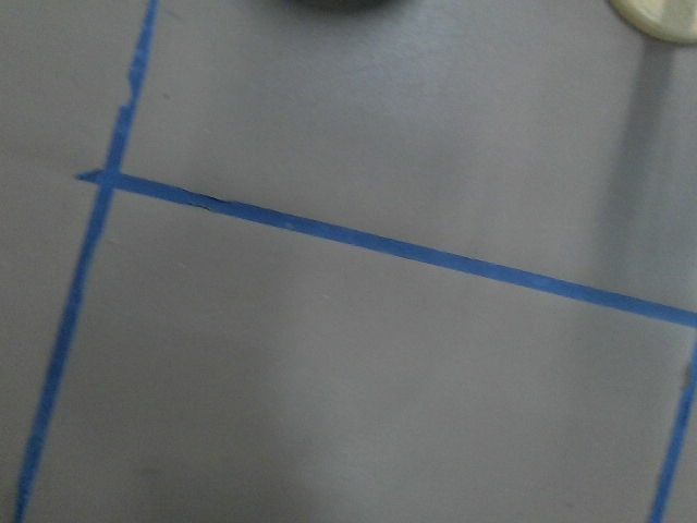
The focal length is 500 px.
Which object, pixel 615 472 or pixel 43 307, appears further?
pixel 615 472

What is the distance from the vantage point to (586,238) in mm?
332

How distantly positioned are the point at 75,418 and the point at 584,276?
1.099 feet

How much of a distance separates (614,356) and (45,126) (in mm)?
389

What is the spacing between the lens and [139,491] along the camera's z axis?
1.023ft

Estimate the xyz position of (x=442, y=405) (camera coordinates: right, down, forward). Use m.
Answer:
(0.060, 0.095, 0.326)

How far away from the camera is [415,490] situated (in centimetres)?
32.6

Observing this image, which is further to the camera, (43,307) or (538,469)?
(538,469)

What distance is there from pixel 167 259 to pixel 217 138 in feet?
0.27

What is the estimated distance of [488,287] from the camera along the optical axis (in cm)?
32.7

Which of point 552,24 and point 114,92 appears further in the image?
point 552,24

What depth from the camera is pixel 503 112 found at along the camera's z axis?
0.33 meters

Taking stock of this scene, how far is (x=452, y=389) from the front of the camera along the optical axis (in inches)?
12.86

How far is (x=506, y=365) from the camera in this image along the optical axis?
1.080 ft

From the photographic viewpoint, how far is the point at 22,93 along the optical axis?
0.30m

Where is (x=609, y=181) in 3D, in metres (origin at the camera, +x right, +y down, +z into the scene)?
(0.171, -0.052, 0.332)

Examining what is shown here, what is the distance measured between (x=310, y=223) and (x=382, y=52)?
0.12m

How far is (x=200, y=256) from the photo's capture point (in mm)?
312

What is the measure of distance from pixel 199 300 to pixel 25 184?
124 mm

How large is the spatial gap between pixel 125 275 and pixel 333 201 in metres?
0.14

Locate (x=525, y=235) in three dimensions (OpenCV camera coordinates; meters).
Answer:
(0.114, -0.016, 0.328)
